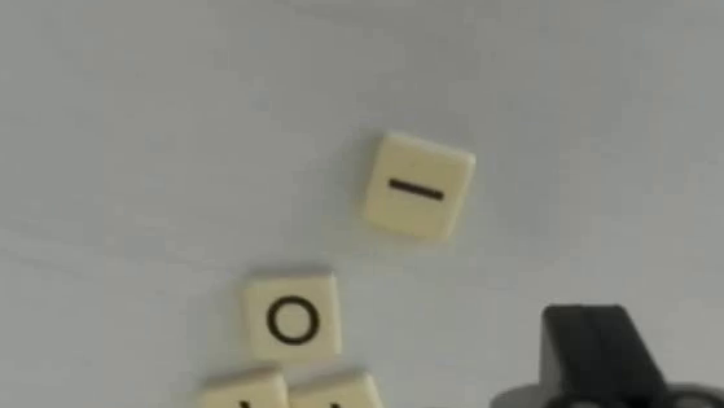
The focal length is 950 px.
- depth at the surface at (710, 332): 20 centimetres
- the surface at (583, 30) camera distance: 17 centimetres
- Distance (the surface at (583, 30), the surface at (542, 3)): 1 centimetre
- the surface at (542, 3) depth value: 17 centimetres
